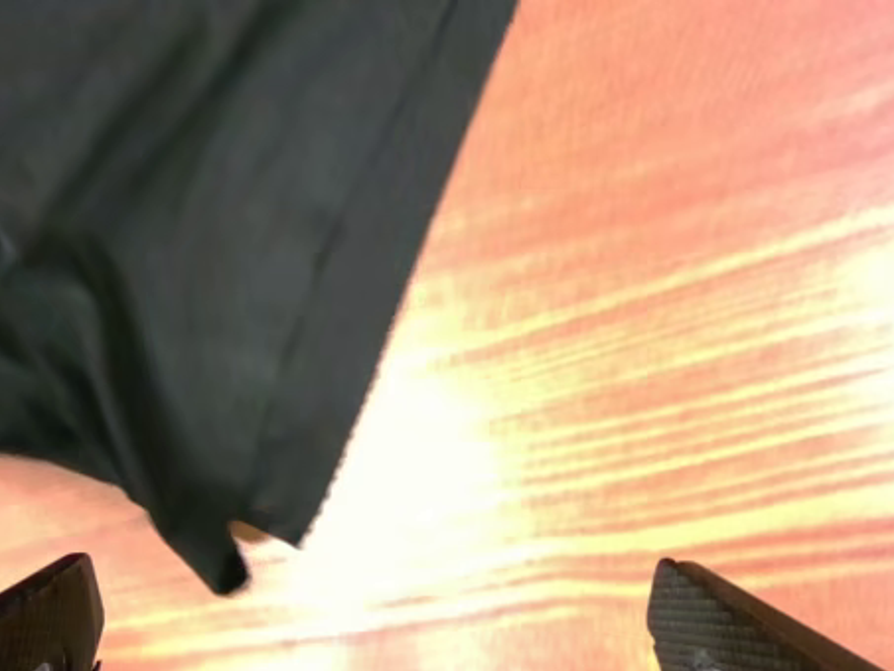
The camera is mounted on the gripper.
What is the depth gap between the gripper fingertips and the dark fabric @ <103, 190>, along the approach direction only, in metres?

Approximately 0.207 m

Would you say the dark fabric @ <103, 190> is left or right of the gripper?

Left

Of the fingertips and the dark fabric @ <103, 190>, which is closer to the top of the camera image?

The dark fabric @ <103, 190>

